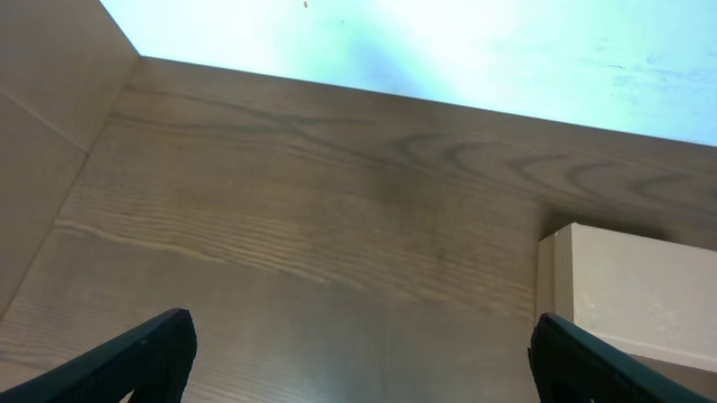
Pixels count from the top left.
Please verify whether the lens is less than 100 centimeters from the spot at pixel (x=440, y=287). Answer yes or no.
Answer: Yes.
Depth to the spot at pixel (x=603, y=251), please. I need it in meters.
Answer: Looks like 0.457 meters.
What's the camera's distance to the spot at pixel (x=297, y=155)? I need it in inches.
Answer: Close to 24.8 inches.
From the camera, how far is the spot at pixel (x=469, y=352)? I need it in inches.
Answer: Looks like 20.1 inches.
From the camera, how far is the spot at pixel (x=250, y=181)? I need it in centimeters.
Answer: Estimated at 61.1 centimeters.
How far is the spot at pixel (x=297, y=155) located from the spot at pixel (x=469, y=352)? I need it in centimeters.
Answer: Just about 41.1 centimeters.
